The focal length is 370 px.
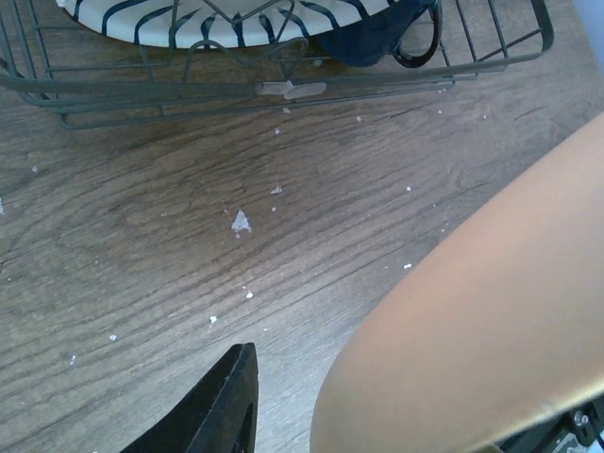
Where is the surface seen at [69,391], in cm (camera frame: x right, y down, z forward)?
(-15.4, 10.5, 23.8)

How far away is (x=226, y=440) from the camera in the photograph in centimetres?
6.5

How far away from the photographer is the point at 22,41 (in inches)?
10.05

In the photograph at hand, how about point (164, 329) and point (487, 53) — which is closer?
point (164, 329)

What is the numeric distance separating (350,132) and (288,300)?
170 millimetres

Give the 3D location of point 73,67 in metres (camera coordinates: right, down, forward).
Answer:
(-0.169, -0.118, 0.266)

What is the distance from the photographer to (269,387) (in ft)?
0.952

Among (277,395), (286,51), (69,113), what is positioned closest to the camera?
(69,113)

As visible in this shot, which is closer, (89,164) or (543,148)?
(89,164)

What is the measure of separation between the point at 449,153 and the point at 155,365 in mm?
352

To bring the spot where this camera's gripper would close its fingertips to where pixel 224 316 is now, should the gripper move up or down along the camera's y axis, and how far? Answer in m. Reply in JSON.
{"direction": "down", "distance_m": 0.032}

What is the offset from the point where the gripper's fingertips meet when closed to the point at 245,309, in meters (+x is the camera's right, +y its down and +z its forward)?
(-0.048, 0.028, 0.197)

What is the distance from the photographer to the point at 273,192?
1.035ft

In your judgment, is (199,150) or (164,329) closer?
(164,329)

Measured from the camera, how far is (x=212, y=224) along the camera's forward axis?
291 millimetres

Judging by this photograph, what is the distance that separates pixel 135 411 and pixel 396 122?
1.125ft

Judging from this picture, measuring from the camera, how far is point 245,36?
30.5 centimetres

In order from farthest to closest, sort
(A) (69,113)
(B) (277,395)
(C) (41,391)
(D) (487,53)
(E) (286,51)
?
(D) (487,53)
(E) (286,51)
(B) (277,395)
(A) (69,113)
(C) (41,391)

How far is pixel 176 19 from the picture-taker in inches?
10.46

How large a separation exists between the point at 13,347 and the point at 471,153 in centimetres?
44.8

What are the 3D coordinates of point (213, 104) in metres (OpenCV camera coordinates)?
(-0.076, -0.104, 0.305)

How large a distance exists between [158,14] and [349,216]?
216 millimetres

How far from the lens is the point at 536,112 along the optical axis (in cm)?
48.1

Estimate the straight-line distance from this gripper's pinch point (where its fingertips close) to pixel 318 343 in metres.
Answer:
0.226

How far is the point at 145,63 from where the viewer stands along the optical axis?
28.4 cm

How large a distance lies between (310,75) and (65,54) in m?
0.198

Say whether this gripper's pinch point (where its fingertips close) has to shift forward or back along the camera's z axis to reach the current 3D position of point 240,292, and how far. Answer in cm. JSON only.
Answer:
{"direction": "forward", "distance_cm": 19.7}
